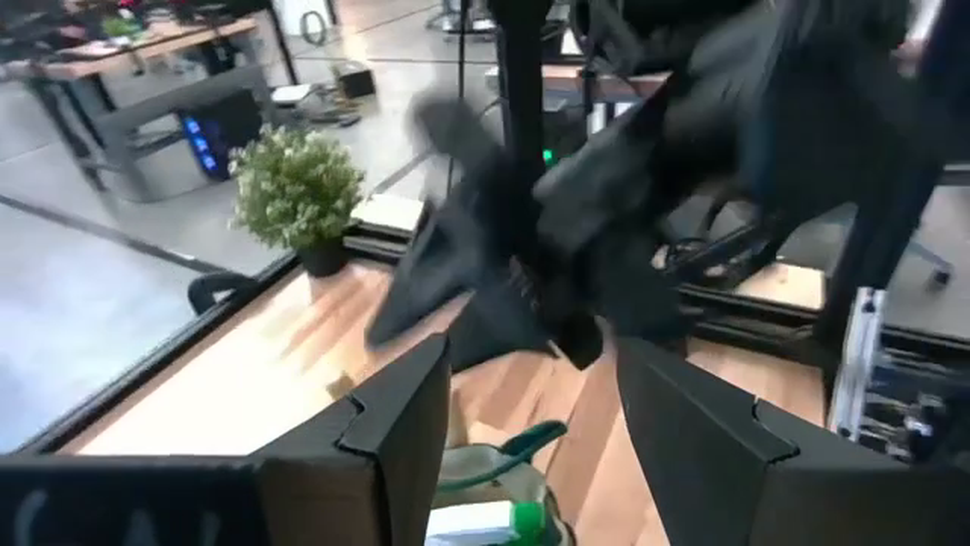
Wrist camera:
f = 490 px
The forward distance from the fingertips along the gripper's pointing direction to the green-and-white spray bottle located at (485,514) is 11.1 cm.
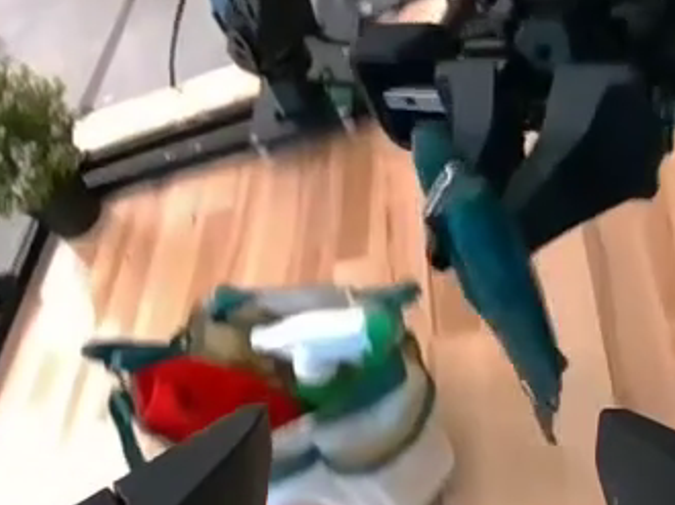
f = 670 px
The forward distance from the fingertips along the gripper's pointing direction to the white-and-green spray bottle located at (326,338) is 25.3 cm.
